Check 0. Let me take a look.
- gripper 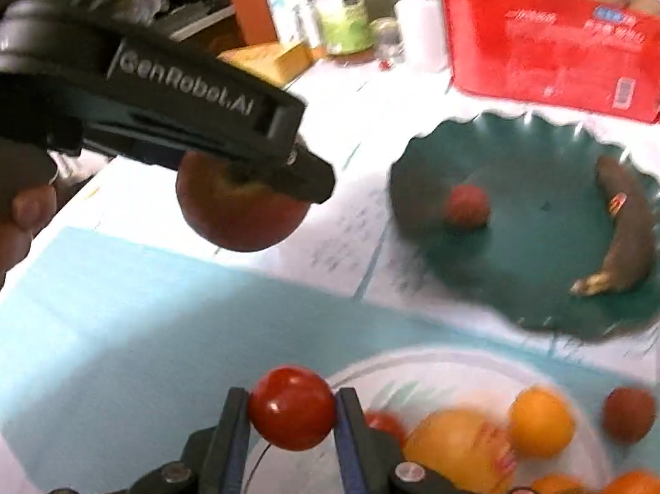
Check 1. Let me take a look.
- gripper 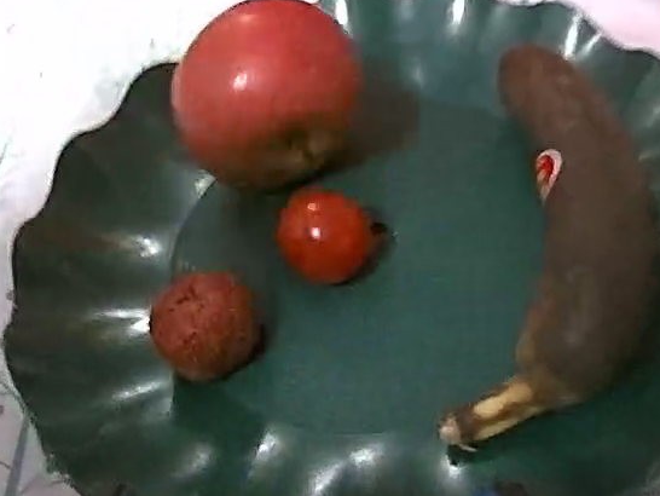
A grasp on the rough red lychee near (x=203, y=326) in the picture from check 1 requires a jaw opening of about 3.3 cm.
